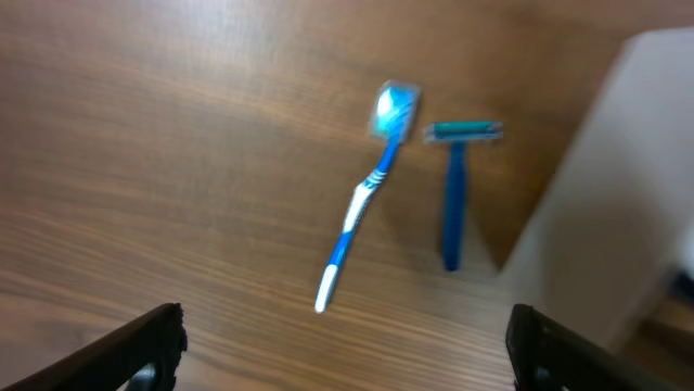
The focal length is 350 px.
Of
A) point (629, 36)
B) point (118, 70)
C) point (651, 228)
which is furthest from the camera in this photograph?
point (651, 228)

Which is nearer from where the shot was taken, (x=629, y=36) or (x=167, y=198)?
(x=629, y=36)

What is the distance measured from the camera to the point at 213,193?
26.0 cm

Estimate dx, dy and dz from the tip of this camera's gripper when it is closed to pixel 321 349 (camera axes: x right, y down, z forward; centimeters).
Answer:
(-2.3, 10.2, 21.7)

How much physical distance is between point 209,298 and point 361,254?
0.136m

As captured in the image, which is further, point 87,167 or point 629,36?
point 87,167

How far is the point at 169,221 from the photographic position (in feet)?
0.886

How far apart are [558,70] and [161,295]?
344mm

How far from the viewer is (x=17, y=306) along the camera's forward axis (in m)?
0.312

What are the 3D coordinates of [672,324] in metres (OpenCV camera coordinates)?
(0.264, 0.104, 0.284)

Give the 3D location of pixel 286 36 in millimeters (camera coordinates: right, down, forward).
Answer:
(-38, -99, 216)

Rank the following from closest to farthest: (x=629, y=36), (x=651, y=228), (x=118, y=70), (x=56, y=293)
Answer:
1. (x=629, y=36)
2. (x=118, y=70)
3. (x=651, y=228)
4. (x=56, y=293)

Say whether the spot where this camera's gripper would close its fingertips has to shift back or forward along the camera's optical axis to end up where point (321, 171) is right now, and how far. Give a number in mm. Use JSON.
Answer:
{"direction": "forward", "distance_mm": 154}

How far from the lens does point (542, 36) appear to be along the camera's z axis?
210mm

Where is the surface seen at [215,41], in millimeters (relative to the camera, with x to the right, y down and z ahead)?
(-83, -97, 219)

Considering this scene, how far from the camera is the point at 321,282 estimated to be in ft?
0.929

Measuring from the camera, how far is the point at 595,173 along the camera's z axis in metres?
0.239

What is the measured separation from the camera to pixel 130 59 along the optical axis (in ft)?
0.740

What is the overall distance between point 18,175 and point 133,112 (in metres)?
0.111

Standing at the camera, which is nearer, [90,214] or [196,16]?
[196,16]

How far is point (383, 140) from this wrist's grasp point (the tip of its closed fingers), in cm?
16.2

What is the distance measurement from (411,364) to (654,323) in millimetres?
201

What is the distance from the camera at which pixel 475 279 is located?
10.91 inches

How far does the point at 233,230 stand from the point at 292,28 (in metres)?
0.151

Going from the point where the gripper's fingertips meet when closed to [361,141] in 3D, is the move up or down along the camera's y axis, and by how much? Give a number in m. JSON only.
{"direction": "up", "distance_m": 0.071}

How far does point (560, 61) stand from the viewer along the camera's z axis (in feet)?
0.705

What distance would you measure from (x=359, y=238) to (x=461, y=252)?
0.257 feet
